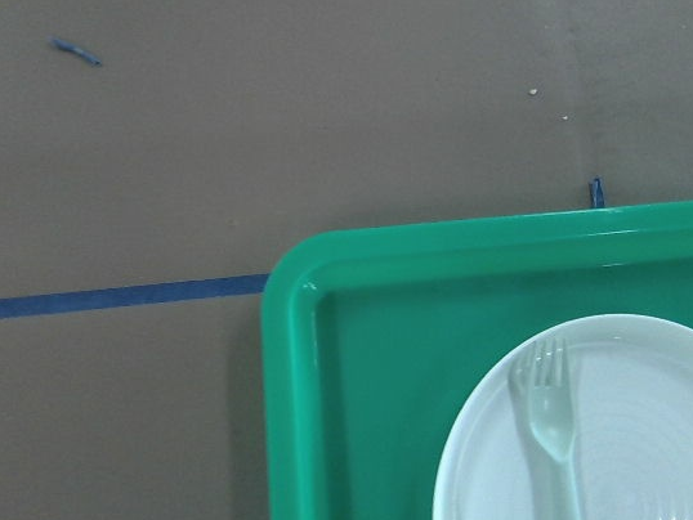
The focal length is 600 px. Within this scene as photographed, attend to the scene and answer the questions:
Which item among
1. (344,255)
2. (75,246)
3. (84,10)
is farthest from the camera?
(84,10)

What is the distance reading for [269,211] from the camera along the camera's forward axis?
32.7 centimetres

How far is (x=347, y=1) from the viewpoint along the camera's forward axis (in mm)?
350

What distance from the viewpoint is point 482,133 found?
34.3 cm

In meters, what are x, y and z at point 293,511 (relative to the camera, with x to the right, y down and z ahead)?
(-0.024, 0.113, 0.272)

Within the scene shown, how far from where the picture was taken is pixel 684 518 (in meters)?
0.293

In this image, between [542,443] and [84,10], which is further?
[84,10]

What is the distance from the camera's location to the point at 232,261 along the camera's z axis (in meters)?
0.321

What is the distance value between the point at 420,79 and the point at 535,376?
178mm

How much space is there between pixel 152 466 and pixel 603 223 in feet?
0.850

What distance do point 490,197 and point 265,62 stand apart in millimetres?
149

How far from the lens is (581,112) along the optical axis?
0.349 m

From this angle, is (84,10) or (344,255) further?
(84,10)

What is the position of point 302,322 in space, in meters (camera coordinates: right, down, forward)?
(-0.022, 0.031, 0.297)

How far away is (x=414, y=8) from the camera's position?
13.87 inches

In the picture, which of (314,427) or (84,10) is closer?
(314,427)

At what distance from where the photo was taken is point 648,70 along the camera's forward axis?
357 millimetres

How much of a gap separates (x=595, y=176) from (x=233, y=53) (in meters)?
0.220

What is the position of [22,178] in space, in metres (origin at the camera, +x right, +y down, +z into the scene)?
(-0.174, -0.044, 0.321)

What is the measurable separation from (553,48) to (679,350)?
0.610ft

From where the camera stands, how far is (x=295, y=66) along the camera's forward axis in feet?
1.121

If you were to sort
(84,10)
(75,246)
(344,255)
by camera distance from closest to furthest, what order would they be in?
(344,255)
(75,246)
(84,10)

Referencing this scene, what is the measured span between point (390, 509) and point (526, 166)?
0.656 ft
